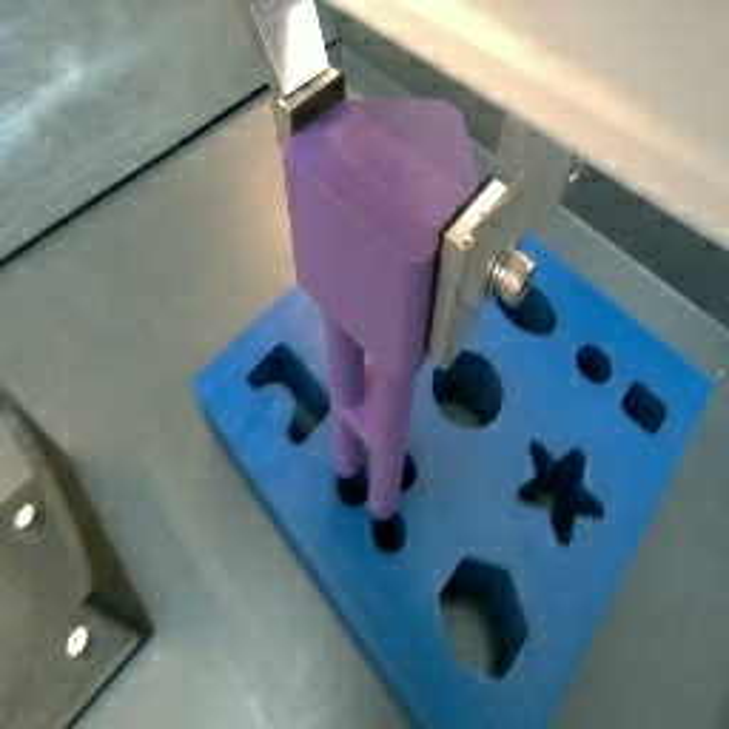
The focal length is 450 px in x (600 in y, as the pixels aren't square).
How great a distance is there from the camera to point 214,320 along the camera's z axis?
1.172ft

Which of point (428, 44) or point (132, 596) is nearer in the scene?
point (428, 44)

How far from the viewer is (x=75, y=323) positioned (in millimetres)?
357

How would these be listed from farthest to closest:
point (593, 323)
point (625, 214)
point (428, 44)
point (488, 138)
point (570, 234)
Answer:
point (488, 138), point (570, 234), point (625, 214), point (593, 323), point (428, 44)

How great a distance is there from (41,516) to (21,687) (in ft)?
0.245

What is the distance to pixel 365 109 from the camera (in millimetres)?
137

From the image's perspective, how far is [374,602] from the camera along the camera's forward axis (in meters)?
0.220

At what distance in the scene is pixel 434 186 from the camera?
12.0 centimetres

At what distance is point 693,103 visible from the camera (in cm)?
6.1

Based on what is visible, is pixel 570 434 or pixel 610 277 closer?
pixel 570 434

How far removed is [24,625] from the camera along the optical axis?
258 millimetres

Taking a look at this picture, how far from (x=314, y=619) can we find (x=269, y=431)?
8.8cm

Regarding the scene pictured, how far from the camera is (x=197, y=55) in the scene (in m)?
0.454

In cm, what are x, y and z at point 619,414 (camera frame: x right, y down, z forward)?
(15.7, 2.2, 26.3)

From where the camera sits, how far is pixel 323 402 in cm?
28.2

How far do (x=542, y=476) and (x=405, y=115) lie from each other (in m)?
0.194

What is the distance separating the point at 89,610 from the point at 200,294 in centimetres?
20.9

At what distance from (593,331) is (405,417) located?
0.183 metres

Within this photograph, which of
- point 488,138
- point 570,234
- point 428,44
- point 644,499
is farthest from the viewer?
point 488,138

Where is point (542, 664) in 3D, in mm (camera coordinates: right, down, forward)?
(88, 106, 207)

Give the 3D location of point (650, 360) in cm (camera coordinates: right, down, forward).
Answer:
(18.6, -0.2, 27.9)

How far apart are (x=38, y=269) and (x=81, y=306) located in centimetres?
5.9
